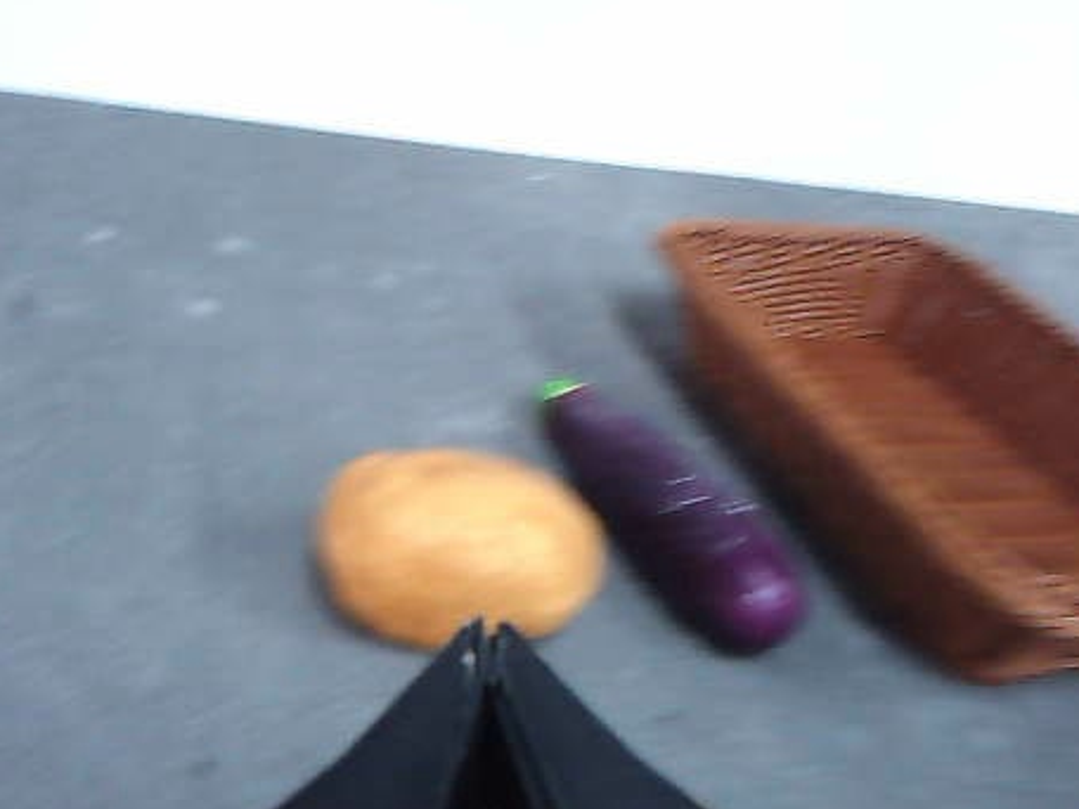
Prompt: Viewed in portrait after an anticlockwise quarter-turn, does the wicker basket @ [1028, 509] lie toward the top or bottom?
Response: top

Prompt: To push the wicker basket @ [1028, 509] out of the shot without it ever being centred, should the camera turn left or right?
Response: left

